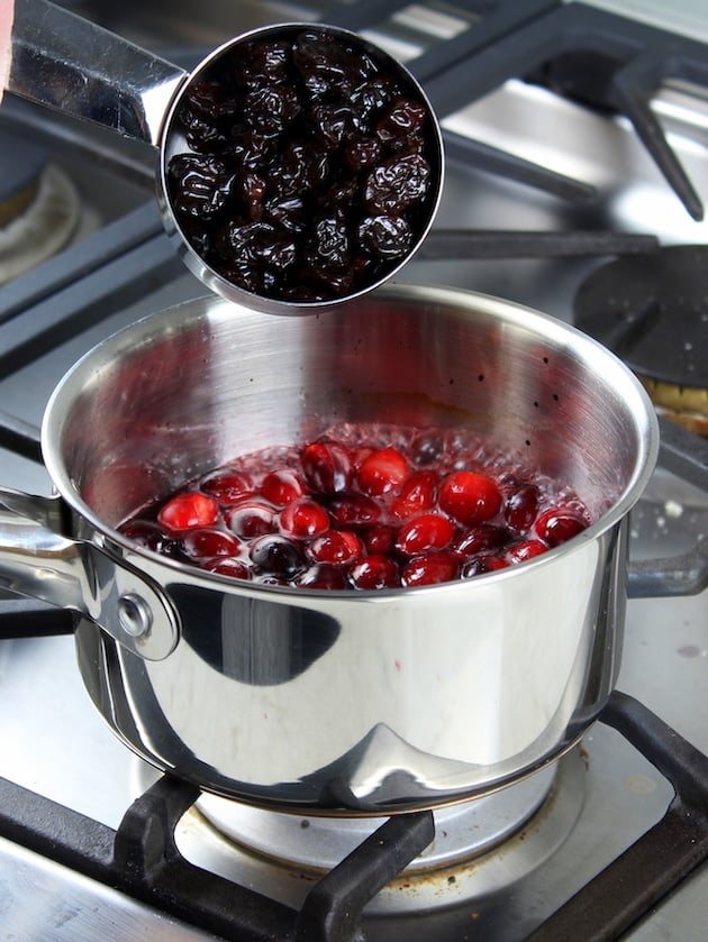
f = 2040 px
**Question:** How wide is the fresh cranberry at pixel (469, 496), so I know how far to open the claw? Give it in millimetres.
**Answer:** 15 millimetres

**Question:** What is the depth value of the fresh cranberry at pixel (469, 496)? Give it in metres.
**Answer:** 0.588 metres

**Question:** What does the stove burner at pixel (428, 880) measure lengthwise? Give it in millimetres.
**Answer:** 100 millimetres

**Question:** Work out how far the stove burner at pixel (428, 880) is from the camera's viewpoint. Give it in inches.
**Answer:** 20.7 inches

